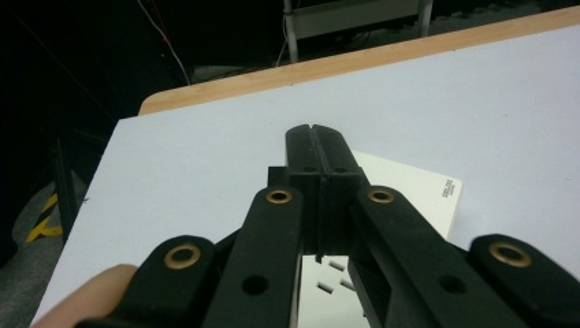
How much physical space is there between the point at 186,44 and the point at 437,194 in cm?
206.6

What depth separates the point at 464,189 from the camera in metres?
0.205

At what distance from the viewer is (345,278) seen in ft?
0.475

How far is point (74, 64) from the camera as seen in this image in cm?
109.7

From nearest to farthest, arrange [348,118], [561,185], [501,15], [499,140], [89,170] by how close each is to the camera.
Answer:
1. [561,185]
2. [499,140]
3. [348,118]
4. [89,170]
5. [501,15]

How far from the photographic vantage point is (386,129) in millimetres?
267

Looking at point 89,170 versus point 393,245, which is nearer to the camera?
point 393,245

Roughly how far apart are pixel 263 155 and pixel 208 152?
5.4 centimetres

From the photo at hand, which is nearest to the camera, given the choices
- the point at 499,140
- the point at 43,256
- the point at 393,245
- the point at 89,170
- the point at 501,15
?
the point at 393,245

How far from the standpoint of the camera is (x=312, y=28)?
1611 mm

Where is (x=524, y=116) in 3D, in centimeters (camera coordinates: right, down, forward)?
(20.2, -4.1, 25.4)

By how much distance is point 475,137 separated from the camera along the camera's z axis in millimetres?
243

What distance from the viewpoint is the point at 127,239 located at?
0.211 metres

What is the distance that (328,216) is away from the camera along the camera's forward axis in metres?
0.086

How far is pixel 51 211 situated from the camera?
1.212m

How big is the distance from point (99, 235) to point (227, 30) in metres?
1.863

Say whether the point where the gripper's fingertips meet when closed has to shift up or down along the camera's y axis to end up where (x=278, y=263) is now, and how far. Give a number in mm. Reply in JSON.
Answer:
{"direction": "down", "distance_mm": 17}

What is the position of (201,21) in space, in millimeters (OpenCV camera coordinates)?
(-543, -882, 1818)

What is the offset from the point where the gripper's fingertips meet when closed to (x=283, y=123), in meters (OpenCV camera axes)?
(-0.016, -0.042, 0.185)

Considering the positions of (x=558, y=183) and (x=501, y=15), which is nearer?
(x=558, y=183)

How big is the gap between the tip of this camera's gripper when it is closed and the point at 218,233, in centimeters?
12.0

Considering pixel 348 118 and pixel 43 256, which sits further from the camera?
pixel 43 256

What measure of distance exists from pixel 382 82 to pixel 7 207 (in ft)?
4.704

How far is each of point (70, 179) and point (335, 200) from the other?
1345mm

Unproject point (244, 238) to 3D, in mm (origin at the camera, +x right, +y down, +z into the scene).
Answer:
(-10, 16, 63)

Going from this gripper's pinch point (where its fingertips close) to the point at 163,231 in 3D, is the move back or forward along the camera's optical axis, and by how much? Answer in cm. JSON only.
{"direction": "forward", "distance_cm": 10.1}

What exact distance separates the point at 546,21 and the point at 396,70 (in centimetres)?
27.6
